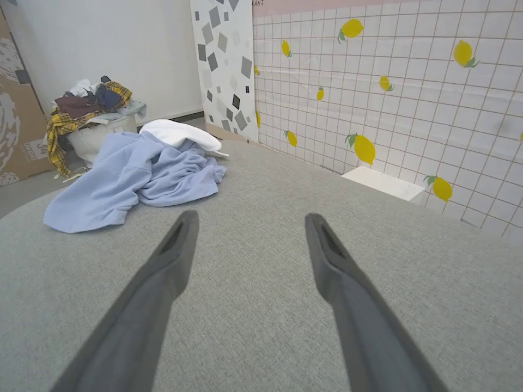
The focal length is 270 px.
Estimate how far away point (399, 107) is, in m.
0.78
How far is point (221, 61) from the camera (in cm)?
136.1
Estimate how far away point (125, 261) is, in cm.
29.5
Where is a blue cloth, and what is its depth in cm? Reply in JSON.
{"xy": [148, 172], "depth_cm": 38.2}
